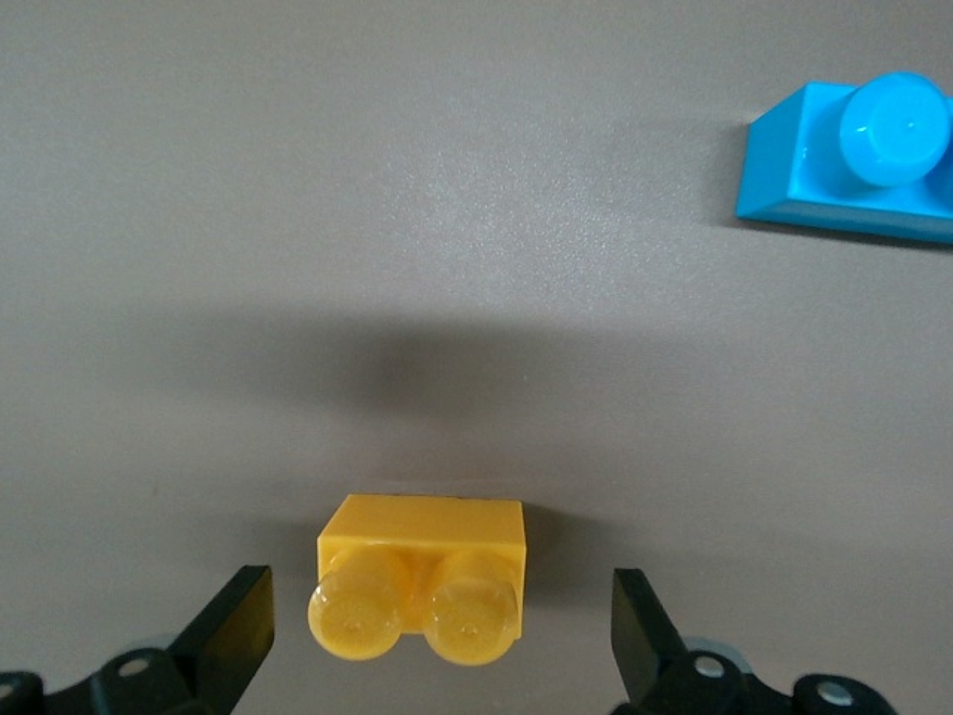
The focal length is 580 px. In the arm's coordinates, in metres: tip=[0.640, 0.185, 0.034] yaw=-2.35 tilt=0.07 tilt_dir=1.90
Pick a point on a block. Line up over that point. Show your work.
Block: at (845, 157)
Going straight down, the gripper lands at: (444, 582)
Offset right in the image ≈ 0.103 m
Offset up in the image ≈ 0.113 m
Image right, in the arm's axes = (cos(yaw), sin(yaw)) = (cos(-2.35), sin(-2.35)) = (-0.703, -0.711)
Image up, in the arm's axes = (-sin(yaw), cos(yaw)) = (0.711, -0.703)
Move = offset right * image right + offset up * image up = 0.103 * (-0.703, -0.711) + 0.113 * (0.711, -0.703) = (0.008, -0.153) m
New position = tip + move = (0.640, 0.185) + (0.008, -0.153) = (0.648, 0.032) m
Distance to move = sqrt(0.008^2 + (-0.153)^2) = 0.153 m
Already lined up (within 0.02 m)? 0.153 >= 0.02, so no
